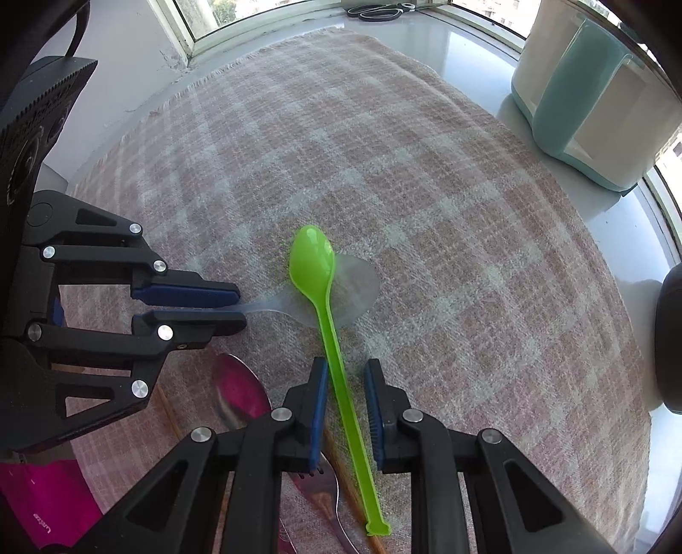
How far from the camera would you say the surface at (270, 345) is? (Unit: mm) 134 mm
What is the distance between the camera and the surface at (383, 278)? (Unit: mm) 136 mm
Could you estimate how far the surface at (561, 336) is from the camera? (Unit: mm) 117 mm
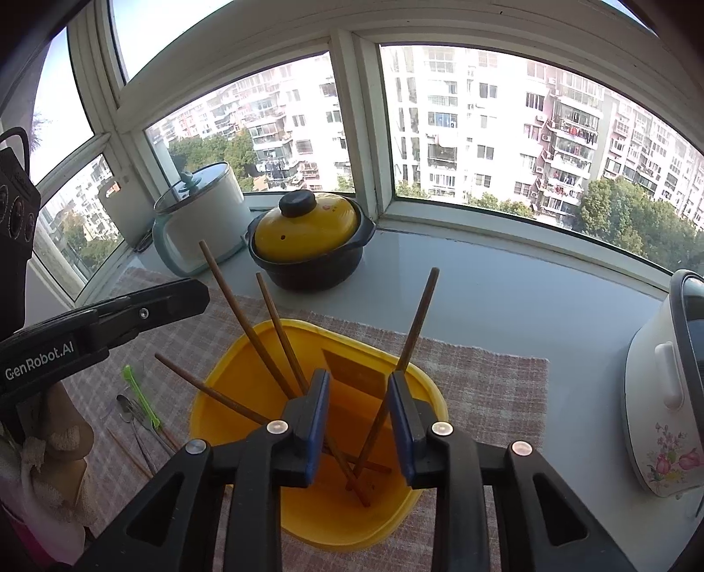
How far from the camera would you say the surface at (476, 298) is? (Unit: mm) 334 mm
What is the distance between the camera and the surface at (382, 371)? (Unit: mm) 166 mm
Could you estimate how far the surface at (437, 262) is from the camera? (Unit: mm) 387 mm
